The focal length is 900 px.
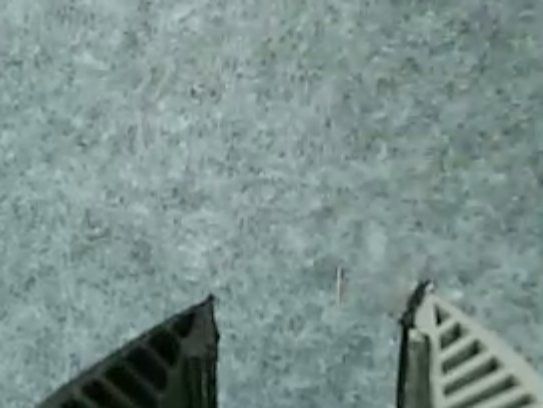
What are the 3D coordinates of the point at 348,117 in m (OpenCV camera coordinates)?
(0.013, -0.014, 0.149)

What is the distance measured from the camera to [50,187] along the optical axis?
165 millimetres

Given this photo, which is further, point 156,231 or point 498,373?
point 156,231

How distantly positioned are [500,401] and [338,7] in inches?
2.97

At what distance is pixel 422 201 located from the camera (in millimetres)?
142

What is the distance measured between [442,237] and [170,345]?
1.84 inches

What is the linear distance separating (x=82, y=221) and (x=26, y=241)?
0.012 m

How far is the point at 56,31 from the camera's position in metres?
0.171

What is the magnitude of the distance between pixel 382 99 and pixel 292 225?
2.5 centimetres

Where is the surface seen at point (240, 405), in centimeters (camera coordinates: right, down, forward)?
(-0.5, 3.2, 14.6)

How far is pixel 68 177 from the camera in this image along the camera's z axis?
16.5cm

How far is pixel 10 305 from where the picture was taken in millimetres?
164

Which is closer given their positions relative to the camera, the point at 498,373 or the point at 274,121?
the point at 498,373

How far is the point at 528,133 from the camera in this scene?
13.9cm

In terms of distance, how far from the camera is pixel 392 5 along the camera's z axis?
0.150 m

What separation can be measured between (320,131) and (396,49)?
18 millimetres

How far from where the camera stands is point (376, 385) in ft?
0.457

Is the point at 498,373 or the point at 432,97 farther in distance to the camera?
the point at 432,97

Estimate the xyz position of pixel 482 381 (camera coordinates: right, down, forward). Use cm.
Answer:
(2.5, 2.1, 10.7)

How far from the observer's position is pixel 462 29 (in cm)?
14.5
